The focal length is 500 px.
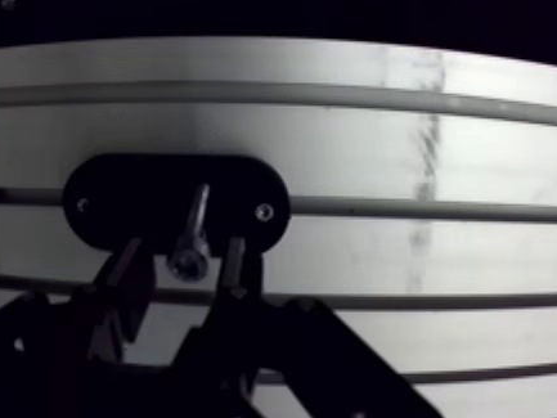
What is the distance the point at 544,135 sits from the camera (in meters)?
0.209

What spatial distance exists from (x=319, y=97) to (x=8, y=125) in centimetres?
14.9

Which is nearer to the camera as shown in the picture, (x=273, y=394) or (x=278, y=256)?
(x=278, y=256)

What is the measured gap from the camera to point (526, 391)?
26.3cm

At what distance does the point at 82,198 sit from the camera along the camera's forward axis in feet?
0.695

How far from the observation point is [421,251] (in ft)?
0.754

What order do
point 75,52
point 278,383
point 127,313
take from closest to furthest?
1. point 127,313
2. point 75,52
3. point 278,383

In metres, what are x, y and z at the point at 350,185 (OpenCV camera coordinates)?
(0.032, -0.010, 0.219)

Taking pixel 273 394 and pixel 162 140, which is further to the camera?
pixel 273 394

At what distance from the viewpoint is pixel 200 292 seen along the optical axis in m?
0.241

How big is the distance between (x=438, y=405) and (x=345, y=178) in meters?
0.153

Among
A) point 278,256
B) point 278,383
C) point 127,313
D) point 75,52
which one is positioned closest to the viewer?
point 127,313

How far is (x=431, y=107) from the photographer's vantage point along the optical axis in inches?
8.37

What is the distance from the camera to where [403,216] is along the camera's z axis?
0.740 feet

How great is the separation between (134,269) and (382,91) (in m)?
0.129

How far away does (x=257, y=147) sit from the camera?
0.701ft

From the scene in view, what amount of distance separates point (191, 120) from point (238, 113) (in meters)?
0.021

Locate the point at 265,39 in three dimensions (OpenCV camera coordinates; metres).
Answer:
(-0.005, -0.071, 0.199)

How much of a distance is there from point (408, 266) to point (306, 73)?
0.339ft

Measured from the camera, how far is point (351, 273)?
234 millimetres

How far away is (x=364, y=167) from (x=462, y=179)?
4.7cm

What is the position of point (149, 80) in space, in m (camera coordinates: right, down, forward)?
(-0.056, -0.056, 0.205)

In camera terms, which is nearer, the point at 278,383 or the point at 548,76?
the point at 548,76
